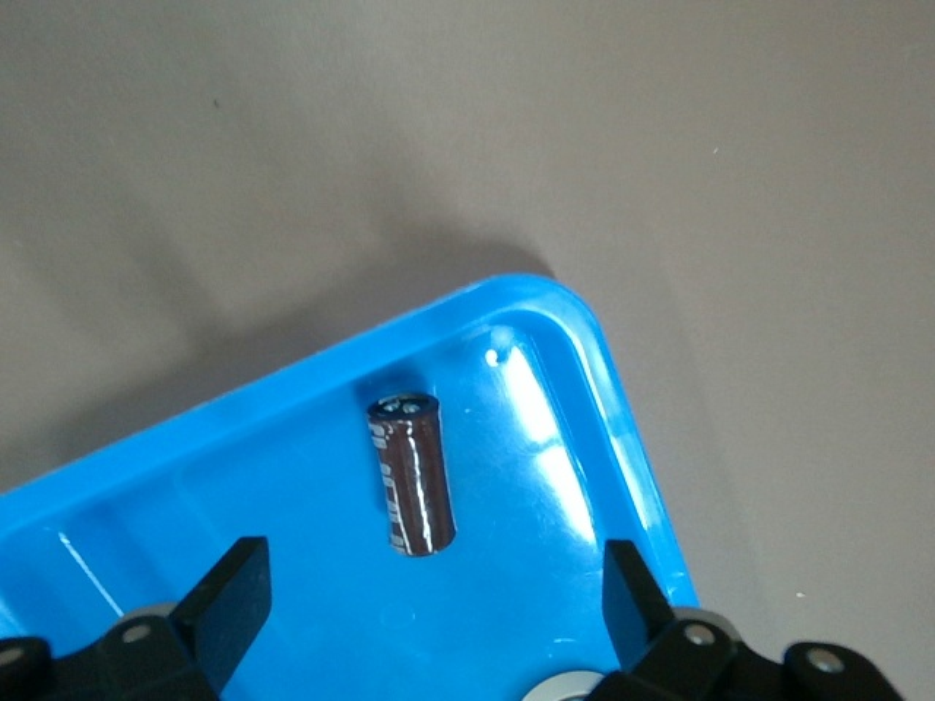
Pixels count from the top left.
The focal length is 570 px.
(1) How long does the dark brown capacitor measure from end to end (metres)? A rough figure will do. Use a full sentence.
Solution: The span of the dark brown capacitor along its longest direction is 0.07 metres.
(2) Find the distance between the dark brown capacitor and the camera. (Unit: metres) A rough figure will do. Use a full sentence.
Solution: The scene depth at the dark brown capacitor is 0.22 metres.
